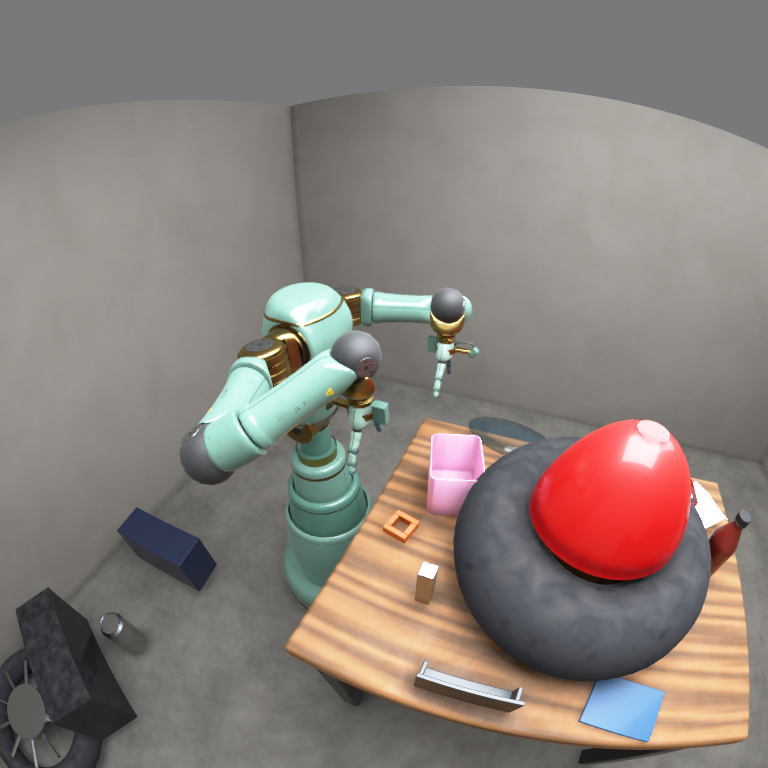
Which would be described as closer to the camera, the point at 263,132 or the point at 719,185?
the point at 719,185

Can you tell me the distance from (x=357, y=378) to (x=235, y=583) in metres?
1.437

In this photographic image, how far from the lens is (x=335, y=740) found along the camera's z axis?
0.852m

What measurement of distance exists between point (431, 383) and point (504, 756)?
2.261m

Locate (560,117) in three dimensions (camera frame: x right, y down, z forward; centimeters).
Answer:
(90.6, -136.8, 140.9)

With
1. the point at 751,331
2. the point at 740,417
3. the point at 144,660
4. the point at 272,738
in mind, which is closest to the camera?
the point at 272,738

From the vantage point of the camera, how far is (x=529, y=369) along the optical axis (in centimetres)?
224.6

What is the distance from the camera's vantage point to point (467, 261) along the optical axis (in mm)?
2064

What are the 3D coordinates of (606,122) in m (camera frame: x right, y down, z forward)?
(1.131, -1.329, 1.315)

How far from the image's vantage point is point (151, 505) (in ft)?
5.517

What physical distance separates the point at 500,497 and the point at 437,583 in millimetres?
225

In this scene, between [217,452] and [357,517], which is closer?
[217,452]

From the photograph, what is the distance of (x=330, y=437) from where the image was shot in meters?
1.038

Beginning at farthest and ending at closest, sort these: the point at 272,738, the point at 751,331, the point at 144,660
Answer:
the point at 751,331
the point at 144,660
the point at 272,738

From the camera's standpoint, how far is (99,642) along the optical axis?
101.7 centimetres

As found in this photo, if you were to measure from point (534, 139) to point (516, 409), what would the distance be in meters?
1.708

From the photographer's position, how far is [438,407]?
2.477m

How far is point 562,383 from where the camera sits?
7.187 ft

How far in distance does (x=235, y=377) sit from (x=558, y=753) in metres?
1.568

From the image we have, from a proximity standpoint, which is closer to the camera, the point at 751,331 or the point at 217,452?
the point at 217,452

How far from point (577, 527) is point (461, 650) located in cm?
31.4

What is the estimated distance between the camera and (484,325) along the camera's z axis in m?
2.230

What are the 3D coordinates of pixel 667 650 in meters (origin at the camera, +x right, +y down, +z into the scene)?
(0.472, 0.444, 0.373)
